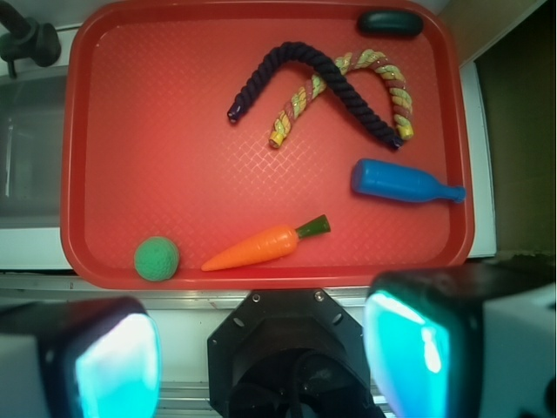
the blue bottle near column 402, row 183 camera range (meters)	0.263
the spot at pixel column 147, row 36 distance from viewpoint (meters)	0.295
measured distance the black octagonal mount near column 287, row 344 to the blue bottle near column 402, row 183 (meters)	0.175
